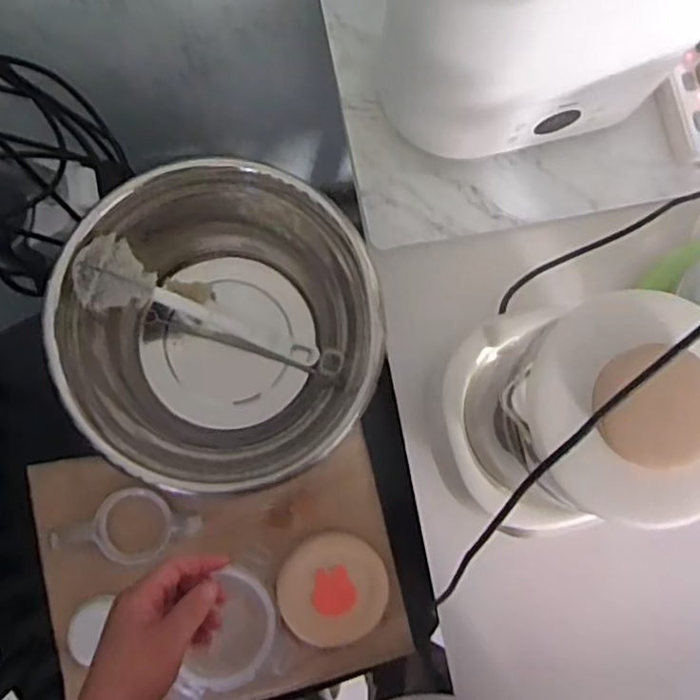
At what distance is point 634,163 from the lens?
635 mm

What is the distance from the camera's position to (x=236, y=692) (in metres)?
0.576

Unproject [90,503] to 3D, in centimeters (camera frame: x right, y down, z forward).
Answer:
(-24.5, 14.5, 61.1)

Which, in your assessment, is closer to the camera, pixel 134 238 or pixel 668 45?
pixel 668 45

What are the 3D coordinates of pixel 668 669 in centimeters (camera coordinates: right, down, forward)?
(27.1, 27.2, 55.0)

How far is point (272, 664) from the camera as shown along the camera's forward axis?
1.936 feet

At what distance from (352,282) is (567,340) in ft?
0.758

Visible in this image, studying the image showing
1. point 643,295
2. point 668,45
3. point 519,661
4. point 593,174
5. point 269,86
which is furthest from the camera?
point 269,86

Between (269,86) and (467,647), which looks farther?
(269,86)

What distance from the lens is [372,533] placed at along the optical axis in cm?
61.9

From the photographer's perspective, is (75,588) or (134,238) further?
(134,238)

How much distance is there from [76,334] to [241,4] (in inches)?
17.11

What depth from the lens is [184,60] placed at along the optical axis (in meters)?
0.814

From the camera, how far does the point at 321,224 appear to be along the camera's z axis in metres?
0.555

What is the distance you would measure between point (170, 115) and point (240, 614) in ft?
2.308

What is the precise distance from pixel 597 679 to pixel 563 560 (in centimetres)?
10.1

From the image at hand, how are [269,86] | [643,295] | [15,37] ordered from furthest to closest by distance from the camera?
[269,86]
[15,37]
[643,295]

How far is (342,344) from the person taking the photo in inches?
23.05

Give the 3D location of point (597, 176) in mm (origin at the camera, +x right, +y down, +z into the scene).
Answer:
(244, -171, 635)

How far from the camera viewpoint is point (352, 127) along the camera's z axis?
2.067 feet

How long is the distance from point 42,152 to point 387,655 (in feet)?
1.953

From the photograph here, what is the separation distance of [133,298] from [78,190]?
23.8 centimetres

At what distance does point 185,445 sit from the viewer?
0.544 metres
